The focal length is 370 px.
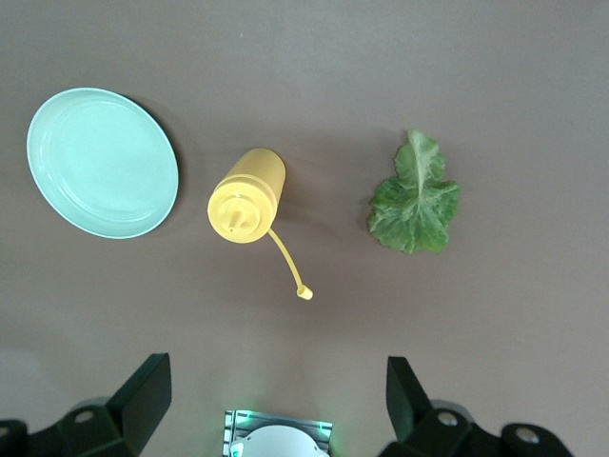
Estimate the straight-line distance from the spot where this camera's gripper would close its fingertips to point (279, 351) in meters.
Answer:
0.47

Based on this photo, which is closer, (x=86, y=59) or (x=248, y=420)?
(x=86, y=59)

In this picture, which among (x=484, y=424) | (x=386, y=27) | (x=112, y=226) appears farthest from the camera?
(x=484, y=424)

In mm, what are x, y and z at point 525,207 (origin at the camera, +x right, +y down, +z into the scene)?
(297, -32, 496)

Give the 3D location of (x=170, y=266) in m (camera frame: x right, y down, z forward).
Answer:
(-0.207, 0.054, 0.559)

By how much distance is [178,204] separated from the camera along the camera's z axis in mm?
520

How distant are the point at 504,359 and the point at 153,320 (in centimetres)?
57.8

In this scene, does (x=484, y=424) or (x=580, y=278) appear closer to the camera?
(x=580, y=278)

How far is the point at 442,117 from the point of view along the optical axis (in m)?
0.46

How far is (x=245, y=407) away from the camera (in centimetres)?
66.6

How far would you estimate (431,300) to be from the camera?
1.839 ft

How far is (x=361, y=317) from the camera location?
578mm

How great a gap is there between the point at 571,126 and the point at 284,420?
644 millimetres

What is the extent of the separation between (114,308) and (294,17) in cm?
50.9

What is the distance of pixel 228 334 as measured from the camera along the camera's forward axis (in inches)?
23.78

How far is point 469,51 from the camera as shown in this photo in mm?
427

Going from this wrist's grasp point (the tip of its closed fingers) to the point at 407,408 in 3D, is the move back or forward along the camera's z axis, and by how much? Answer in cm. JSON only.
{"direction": "back", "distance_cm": 4.7}

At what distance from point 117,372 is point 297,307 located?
0.35 metres

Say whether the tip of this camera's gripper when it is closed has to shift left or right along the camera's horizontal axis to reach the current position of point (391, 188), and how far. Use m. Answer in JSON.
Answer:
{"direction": "right", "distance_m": 0.124}

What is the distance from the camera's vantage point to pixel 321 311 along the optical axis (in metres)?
0.58

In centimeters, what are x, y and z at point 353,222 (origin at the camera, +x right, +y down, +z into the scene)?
(6.5, -1.1, 51.8)

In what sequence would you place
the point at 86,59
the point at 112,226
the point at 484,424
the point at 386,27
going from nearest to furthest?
the point at 386,27 → the point at 86,59 → the point at 112,226 → the point at 484,424

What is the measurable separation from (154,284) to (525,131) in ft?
1.85

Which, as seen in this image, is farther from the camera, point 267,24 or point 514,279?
point 514,279

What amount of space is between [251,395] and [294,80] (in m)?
0.53

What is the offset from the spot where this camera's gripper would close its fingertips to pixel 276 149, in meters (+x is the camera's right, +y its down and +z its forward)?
(-0.029, -0.166, 0.319)

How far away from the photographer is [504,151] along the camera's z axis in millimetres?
470
